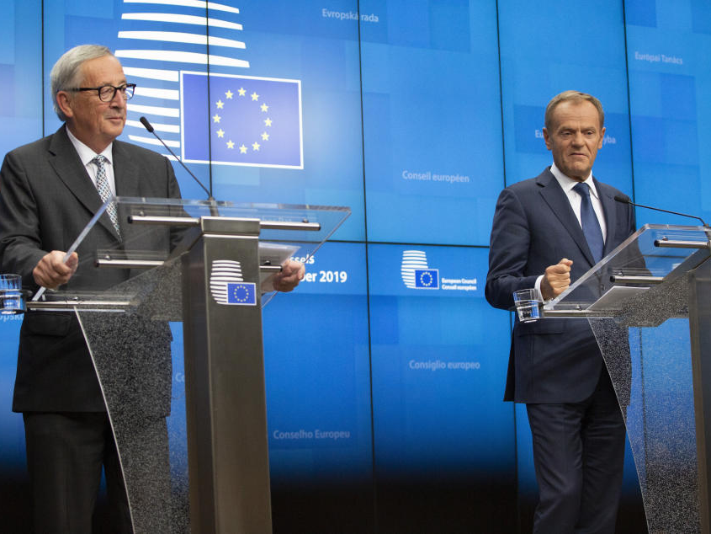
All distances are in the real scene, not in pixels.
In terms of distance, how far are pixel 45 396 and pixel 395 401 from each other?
275cm

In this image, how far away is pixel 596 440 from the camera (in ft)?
9.03

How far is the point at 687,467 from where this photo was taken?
2171 mm

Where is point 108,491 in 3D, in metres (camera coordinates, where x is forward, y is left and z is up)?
(2.34, 0.63, -0.57)

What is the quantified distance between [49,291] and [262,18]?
3.00 metres

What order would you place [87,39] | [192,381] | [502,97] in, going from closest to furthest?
[192,381]
[87,39]
[502,97]

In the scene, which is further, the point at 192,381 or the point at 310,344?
the point at 310,344

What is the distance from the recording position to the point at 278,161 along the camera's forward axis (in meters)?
4.70

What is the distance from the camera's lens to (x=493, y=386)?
5046 mm

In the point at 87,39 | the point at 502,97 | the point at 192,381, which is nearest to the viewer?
the point at 192,381

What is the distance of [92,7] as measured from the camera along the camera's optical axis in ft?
14.5

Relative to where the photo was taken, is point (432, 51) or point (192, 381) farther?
point (432, 51)

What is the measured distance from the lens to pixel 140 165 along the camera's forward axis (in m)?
2.55

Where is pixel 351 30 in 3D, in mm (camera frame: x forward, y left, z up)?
(4993, 23, 1291)

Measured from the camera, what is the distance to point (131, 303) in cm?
197

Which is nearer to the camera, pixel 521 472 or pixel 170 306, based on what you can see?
pixel 170 306

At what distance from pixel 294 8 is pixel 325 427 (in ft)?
7.28

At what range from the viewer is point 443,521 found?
4827mm

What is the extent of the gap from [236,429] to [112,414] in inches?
14.3

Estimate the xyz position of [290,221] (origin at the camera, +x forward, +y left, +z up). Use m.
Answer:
(1.90, 0.13, 0.10)

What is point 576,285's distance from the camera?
2.25 metres

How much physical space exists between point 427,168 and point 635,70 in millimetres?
1577

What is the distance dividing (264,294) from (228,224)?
0.48 m
